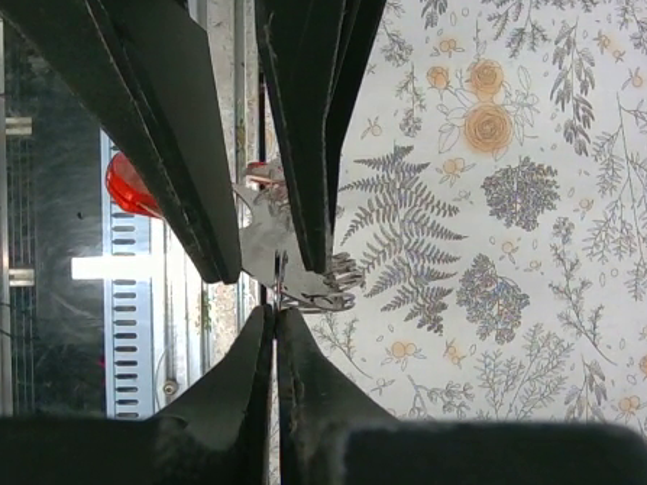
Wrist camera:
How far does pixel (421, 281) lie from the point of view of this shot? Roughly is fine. 47cm
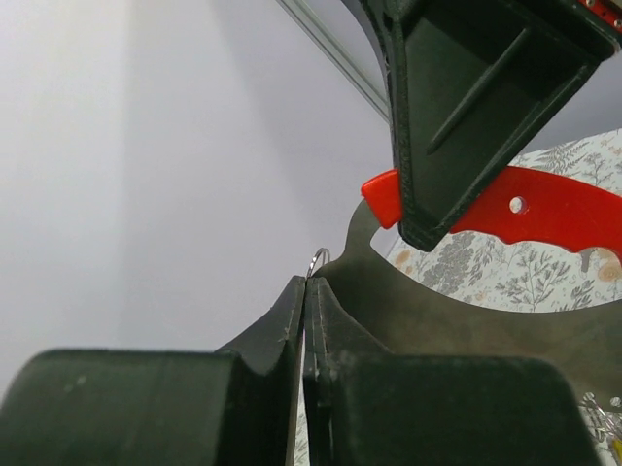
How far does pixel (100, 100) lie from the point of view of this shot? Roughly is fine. 66cm
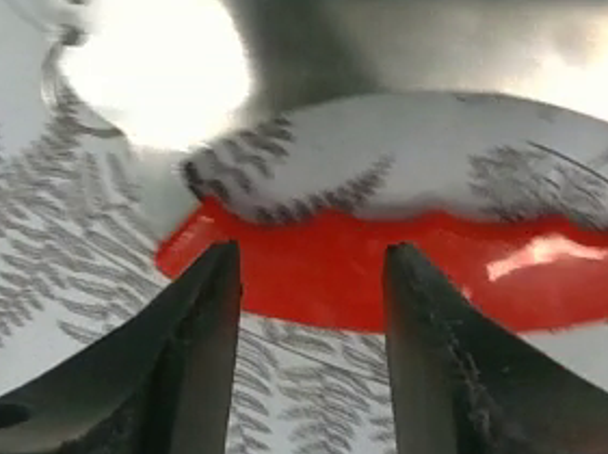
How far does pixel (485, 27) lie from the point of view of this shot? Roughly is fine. 16cm
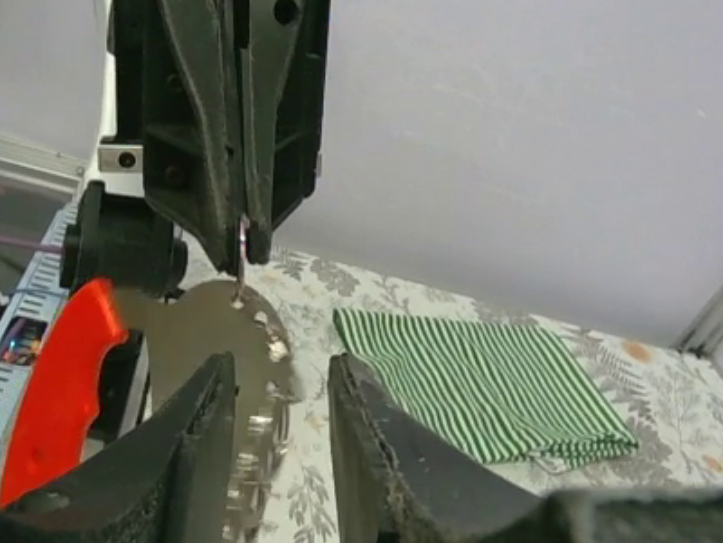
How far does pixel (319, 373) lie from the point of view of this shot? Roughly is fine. 66cm
